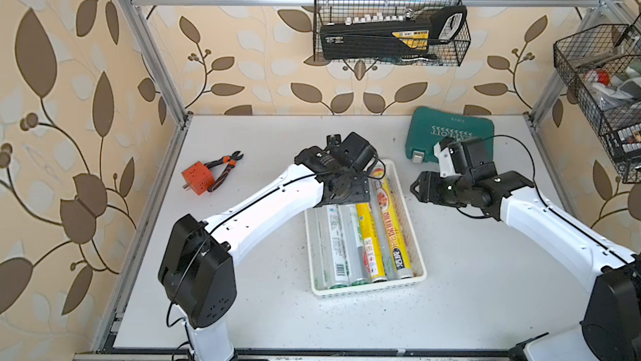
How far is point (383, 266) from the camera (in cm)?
83.7
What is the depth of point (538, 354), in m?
0.624
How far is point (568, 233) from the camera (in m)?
0.509
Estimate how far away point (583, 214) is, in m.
1.045
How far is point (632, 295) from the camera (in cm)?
42.7
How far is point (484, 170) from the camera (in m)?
0.675
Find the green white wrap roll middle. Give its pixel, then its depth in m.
(319, 243), 0.891 m
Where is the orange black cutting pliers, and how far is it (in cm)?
(230, 161), 110.1 cm
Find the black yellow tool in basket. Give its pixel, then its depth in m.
(413, 34), 0.823 m
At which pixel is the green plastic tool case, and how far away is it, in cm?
(426, 128), 115.5 cm
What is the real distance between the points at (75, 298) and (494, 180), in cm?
86.7
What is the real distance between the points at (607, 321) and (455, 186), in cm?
33.2
